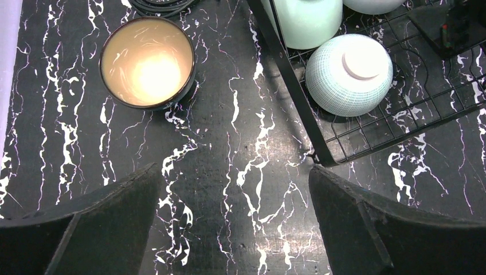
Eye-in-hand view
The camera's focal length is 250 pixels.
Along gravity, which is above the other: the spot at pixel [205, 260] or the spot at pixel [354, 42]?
the spot at pixel [354, 42]

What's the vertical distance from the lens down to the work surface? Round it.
approx. 14 inches

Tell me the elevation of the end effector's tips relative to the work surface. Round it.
approx. 8 inches

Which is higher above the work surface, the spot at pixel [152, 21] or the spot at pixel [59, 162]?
the spot at pixel [152, 21]

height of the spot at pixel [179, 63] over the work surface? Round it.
approx. 3 inches

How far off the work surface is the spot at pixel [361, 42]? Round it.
approx. 3 inches

